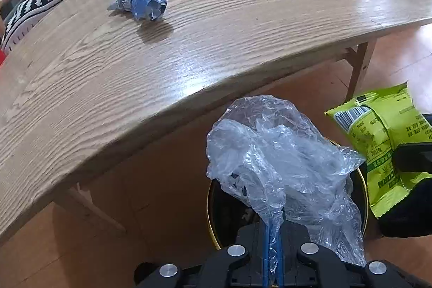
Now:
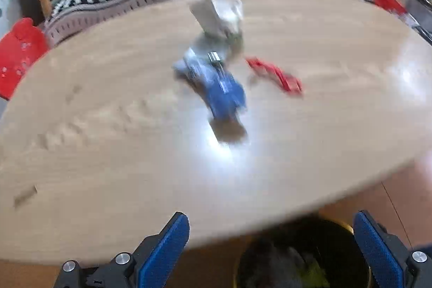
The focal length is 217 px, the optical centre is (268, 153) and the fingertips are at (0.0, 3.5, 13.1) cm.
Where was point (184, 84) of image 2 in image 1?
[117, 16]
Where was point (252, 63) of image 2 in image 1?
out of view
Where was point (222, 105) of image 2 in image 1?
[140, 5]
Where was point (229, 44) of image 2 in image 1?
out of view
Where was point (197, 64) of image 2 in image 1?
out of view
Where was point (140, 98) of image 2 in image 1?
[79, 42]
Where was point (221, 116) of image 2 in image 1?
[143, 18]
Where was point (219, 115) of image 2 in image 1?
[139, 15]
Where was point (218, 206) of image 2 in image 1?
[141, 90]
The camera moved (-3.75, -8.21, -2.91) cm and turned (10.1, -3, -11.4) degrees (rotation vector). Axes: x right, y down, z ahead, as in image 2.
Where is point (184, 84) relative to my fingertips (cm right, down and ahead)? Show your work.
Match in image 1: (117, 16)
Lens distortion: too large to triangulate
Estimated depth ≈ 24.5 cm
Right of the camera ≈ -10.5 cm
Down from the camera ≈ -8.6 cm
From the fingertips = (right, down, depth) − fingertips = (-10.5, -8.6, 24.5) − (0.0, 3.5, 13.1) = (-10.5, -12.1, 11.4) cm
Between the fingers? no
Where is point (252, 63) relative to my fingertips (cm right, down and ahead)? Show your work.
Match in image 1: out of view, so can't triangulate
Estimated depth ≈ 26.6 cm
Right of the camera ≈ -2.1 cm
Down from the camera ≈ -11.9 cm
From the fingertips = (right, down, depth) − fingertips = (-2.1, -11.9, 26.6) − (0.0, 3.5, 13.1) = (-2.1, -15.4, 13.5) cm
Between the fingers? no
